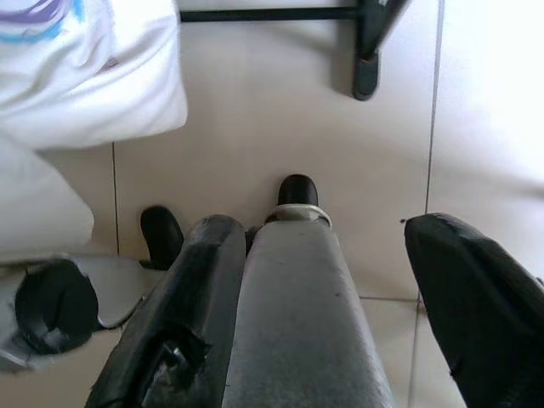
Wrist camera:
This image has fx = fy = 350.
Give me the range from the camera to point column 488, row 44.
527 mm
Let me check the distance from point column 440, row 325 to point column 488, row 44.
595 mm
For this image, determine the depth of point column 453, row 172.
568 mm
